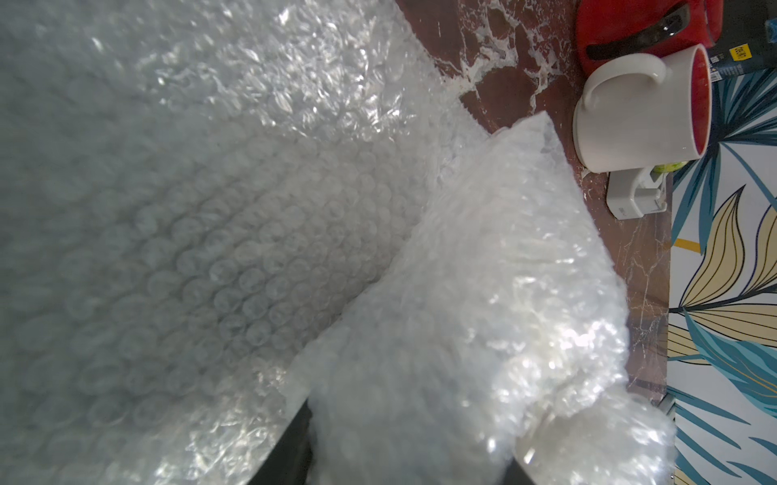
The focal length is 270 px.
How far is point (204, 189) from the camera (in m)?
0.103
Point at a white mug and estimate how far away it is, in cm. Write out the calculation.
Pixel: (643, 112)
Edge pixels: (634, 54), (650, 166)
Size in the image = sqrt((650 - 634)^2 + (166 - 54)^2) = 113 px
Physical size ≈ 9.3 cm
Depth = focal length * physical size / size in the image = 270 * 9.3 / 113 = 22.2 cm
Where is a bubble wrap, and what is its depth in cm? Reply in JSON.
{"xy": [233, 145], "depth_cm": 10.7}
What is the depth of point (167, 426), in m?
0.102
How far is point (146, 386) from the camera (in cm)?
9.8
